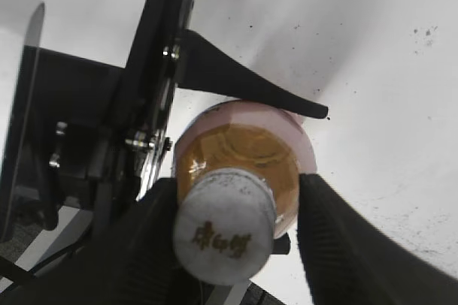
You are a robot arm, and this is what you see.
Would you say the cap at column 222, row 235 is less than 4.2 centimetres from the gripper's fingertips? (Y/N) Y
